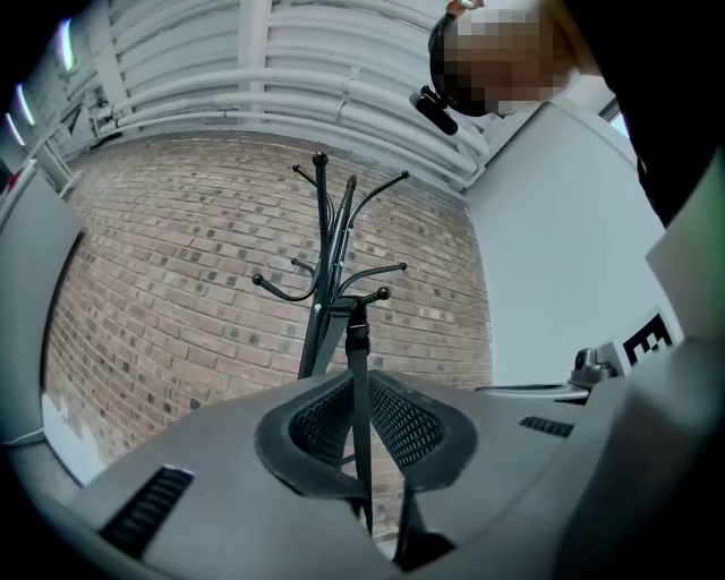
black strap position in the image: (358,351)
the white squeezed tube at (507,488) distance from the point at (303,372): White squeezed tube not visible.
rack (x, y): (324,245)
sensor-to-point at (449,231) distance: 101.9 cm.
